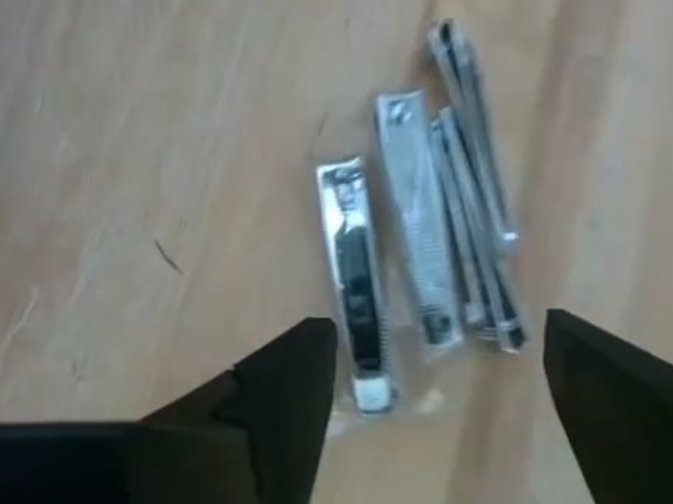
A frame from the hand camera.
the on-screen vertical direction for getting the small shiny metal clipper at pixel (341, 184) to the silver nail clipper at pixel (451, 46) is up
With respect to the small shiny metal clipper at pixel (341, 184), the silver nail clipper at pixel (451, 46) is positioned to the right in the frame.
